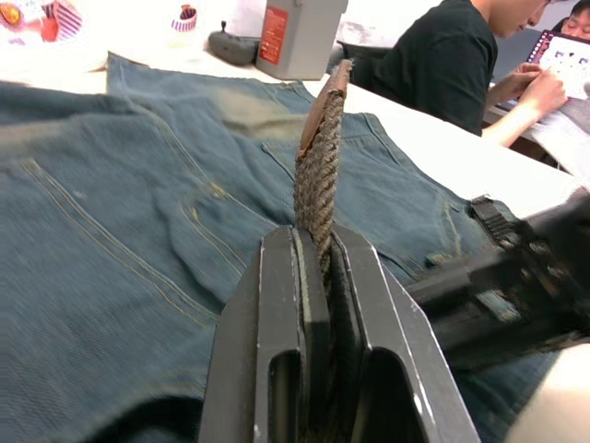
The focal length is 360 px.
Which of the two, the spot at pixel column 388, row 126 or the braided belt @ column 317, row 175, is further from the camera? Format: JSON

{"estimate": "spot at pixel column 388, row 126"}

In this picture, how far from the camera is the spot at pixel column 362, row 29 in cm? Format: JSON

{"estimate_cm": 101.6}

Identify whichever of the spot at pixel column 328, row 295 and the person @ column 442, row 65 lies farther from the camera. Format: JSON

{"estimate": "person @ column 442, row 65"}

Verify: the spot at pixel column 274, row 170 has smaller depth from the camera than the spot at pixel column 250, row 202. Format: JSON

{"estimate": false}

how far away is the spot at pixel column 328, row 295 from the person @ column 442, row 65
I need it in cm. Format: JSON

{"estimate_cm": 92.5}

